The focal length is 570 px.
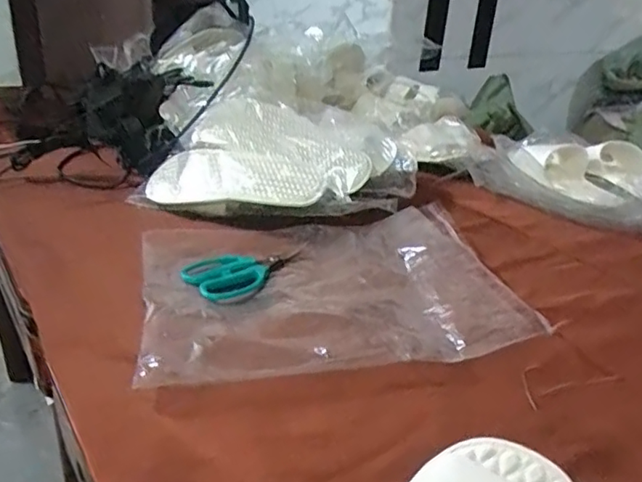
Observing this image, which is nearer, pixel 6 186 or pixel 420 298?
pixel 420 298

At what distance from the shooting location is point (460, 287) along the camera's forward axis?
595 mm

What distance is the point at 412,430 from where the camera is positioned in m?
0.439

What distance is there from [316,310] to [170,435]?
0.582ft

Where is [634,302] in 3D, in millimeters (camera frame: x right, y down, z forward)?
(355, 69, 646)

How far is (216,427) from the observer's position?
0.432m

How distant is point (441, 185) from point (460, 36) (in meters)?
1.520

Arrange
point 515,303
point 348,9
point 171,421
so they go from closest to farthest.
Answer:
point 171,421 < point 515,303 < point 348,9

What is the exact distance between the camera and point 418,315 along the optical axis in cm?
55.9

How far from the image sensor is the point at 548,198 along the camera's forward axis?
2.890 ft

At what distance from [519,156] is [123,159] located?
665mm

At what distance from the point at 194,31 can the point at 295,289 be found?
595 mm

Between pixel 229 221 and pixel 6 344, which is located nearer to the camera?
pixel 229 221

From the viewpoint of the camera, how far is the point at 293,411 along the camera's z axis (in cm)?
45.2

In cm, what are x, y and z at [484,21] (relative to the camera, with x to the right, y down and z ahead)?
(63.4, -85.4, 222.1)

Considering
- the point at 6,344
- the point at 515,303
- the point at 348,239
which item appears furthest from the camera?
the point at 6,344

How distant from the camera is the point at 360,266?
648 mm

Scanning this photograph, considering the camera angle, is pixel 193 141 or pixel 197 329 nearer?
pixel 197 329

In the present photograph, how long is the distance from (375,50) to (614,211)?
0.629 metres

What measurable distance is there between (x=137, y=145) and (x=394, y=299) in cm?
53.9

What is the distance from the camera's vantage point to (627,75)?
253.3cm

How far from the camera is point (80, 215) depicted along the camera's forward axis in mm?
807

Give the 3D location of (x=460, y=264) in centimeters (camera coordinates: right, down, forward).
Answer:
(15.6, 2.6, 63.9)
